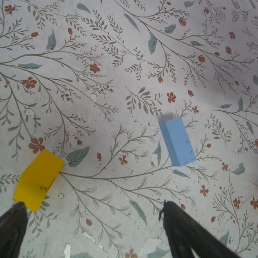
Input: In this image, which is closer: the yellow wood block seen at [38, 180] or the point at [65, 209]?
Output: The yellow wood block seen at [38, 180].
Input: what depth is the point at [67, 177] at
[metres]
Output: 0.162 m.
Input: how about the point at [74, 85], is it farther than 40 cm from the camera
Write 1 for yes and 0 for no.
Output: 0
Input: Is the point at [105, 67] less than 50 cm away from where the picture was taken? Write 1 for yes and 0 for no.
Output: 1
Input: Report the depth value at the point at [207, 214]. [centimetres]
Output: 23.3 cm.
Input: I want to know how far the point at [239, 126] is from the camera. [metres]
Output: 0.297 m.
